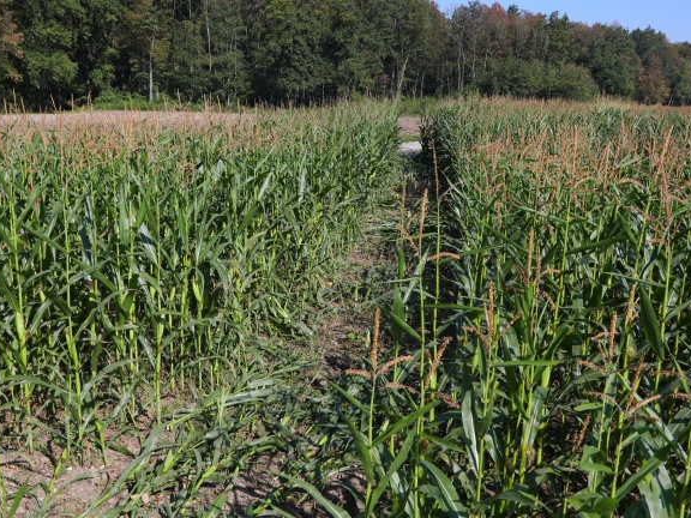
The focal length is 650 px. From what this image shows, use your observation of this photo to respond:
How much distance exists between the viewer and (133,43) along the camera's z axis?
42644 millimetres

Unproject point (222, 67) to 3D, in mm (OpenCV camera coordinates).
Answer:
(-8926, -13895, 47218)

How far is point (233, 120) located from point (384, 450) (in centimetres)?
710

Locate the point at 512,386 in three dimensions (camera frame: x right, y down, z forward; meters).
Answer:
(0.60, 0.46, 2.31)

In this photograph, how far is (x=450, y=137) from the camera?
12234 mm

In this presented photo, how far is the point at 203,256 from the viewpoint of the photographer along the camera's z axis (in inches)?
146

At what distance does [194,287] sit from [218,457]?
1.03 meters

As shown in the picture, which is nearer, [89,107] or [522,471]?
[522,471]

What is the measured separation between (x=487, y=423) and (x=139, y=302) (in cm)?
258

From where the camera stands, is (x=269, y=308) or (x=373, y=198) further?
(x=373, y=198)

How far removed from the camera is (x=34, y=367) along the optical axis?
11.2 feet

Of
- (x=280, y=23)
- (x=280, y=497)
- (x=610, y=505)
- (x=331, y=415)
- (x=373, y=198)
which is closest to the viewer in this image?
(x=610, y=505)

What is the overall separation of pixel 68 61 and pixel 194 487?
39028 mm

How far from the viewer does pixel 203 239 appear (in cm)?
398

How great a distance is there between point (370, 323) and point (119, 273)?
87.1 inches

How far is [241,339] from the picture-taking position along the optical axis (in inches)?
160

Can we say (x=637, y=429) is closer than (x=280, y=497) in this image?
Yes

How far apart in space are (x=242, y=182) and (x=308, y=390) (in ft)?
5.81

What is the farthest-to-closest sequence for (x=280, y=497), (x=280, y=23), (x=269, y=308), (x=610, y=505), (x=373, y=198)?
(x=280, y=23) > (x=373, y=198) > (x=269, y=308) > (x=280, y=497) > (x=610, y=505)

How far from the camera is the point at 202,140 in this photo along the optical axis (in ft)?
19.7

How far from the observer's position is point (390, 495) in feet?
7.87

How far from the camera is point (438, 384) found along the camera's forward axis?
10.1 feet

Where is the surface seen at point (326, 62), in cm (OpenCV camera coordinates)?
(-122, -1294, 4278)
